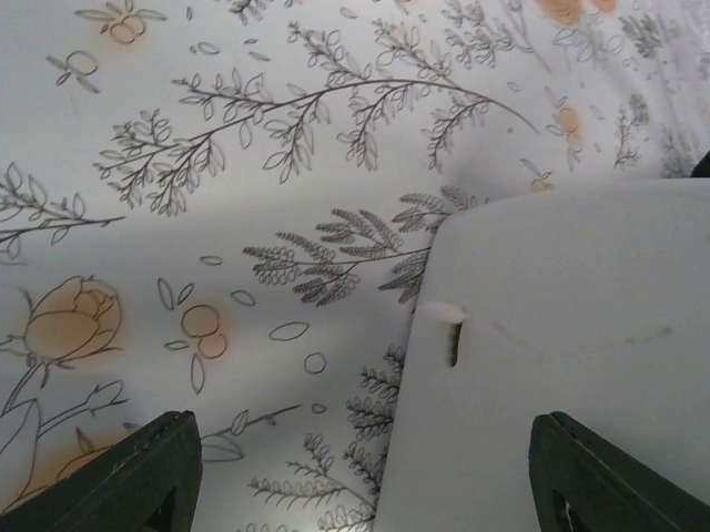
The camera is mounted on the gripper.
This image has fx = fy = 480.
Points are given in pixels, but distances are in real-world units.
Prompt: How much distance lies between the point at (681, 435) and the point at (293, 511), point to point? Tell me briefly.
Response: Roughly 8.8 centimetres.

Prompt: Work out which of the point at (388, 69) and the white metronome at (652, 331) is closer to the camera. Tell me briefly.
Response: The white metronome at (652, 331) is closest.

Prompt: Depth reading at the point at (681, 435)? Tell me briefly.
Response: 8.7 centimetres or so.

Prompt: How far back from the lens is the point at (271, 108)? Tell me briefly.
Response: Around 13.2 centimetres.

Prompt: How far away does the point at (293, 511) sit from the point where this was shot? Tell me briefly.
Response: It's about 12.0 centimetres away.

Prompt: The point at (490, 302): more than 8 centimetres from the lens or not? Write 1 for yes and 0 for no.
Response: 1

Prompt: please estimate depth for the point at (80, 442)
Tell me briefly.
Response: About 9.9 centimetres.

